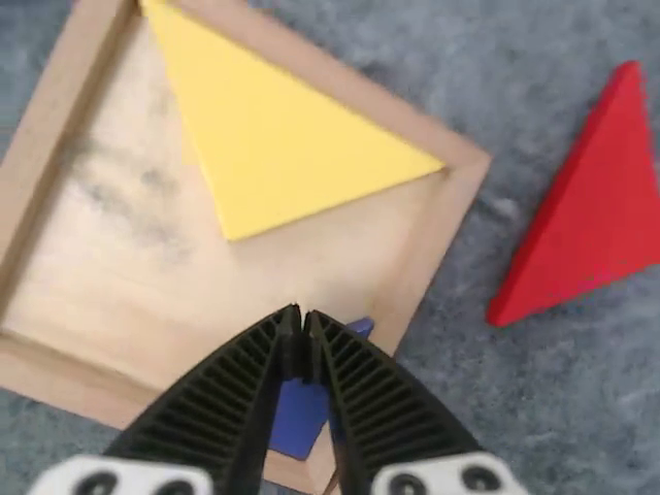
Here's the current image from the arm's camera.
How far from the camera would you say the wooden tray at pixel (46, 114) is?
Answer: 12.8 cm
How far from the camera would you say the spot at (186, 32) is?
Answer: 12.9 cm
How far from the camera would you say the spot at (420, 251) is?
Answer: 14.9 cm
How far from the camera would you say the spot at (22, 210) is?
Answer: 12.9 cm
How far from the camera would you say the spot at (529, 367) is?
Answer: 16.9 cm
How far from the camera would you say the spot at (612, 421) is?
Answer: 17.6 cm
